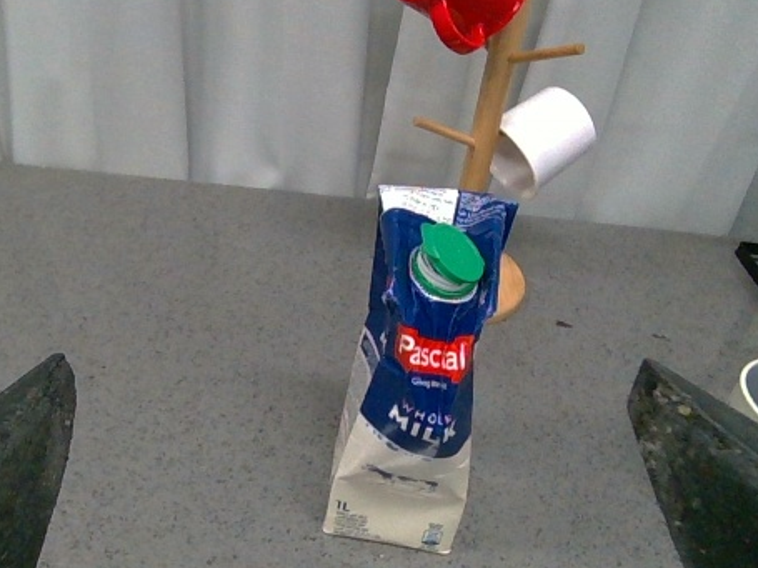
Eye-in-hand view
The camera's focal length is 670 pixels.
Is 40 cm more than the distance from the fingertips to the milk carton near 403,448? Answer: yes
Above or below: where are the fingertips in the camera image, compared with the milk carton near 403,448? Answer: above
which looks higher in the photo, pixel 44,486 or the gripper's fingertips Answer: the gripper's fingertips
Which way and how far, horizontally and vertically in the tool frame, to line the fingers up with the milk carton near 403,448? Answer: 4.5 cm right; 16.3 cm down
